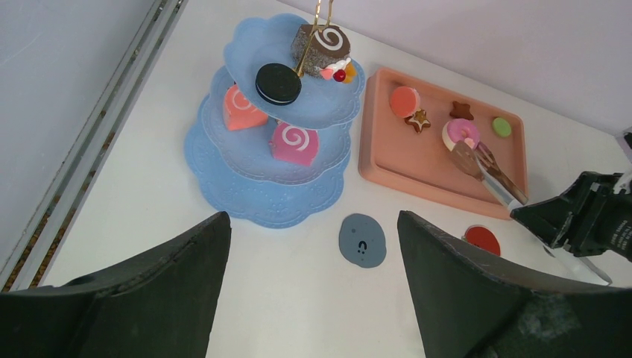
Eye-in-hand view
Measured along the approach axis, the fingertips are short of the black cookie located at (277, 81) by 19.9 centimetres.
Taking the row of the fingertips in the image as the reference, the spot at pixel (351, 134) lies above it.
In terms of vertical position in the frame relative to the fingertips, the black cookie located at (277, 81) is further up.
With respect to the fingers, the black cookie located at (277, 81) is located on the left.
